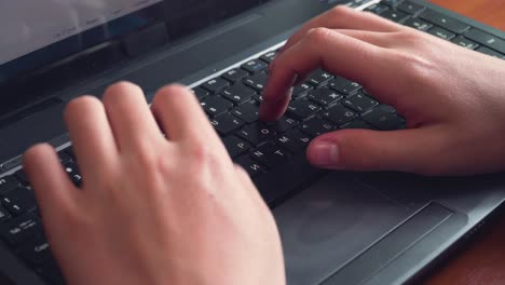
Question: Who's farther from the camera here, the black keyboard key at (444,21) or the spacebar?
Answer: the black keyboard key

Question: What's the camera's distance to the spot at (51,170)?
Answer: about 54.6 centimeters

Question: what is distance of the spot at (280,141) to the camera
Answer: about 64.0 centimeters

